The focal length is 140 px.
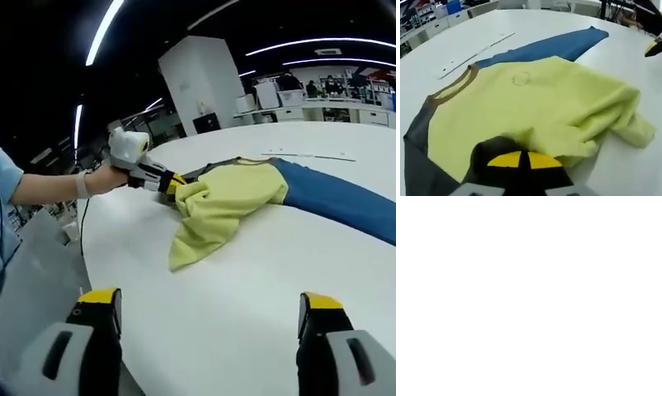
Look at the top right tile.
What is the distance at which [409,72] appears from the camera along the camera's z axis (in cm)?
34.7

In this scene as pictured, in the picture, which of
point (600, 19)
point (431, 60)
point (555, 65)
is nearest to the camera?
point (555, 65)

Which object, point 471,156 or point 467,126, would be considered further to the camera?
point 467,126

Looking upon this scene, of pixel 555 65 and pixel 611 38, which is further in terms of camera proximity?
pixel 611 38

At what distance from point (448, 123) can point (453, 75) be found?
15.0 cm

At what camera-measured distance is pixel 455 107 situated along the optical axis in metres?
0.20

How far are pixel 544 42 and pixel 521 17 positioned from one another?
386mm

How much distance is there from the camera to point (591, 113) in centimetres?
14.3

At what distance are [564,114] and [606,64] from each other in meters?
0.20

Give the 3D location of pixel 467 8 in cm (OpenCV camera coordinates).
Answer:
(-114.5, -165.6, 191.3)

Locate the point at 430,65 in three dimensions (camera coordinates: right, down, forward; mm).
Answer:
(-326, -106, 348)

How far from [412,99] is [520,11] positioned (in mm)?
797

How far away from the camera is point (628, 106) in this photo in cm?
13.6

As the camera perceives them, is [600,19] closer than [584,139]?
No

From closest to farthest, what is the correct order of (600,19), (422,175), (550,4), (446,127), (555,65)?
(422,175) < (446,127) < (555,65) < (600,19) < (550,4)

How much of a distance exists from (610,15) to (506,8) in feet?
6.54

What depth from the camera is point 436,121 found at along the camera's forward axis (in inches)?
7.27

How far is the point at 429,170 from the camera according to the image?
0.404 ft

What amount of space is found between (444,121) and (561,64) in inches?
8.80

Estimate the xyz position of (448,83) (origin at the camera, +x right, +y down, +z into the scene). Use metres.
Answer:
(-0.181, -0.032, 0.263)

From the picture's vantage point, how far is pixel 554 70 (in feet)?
0.78

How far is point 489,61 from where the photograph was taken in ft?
0.96

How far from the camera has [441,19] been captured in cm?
160.9
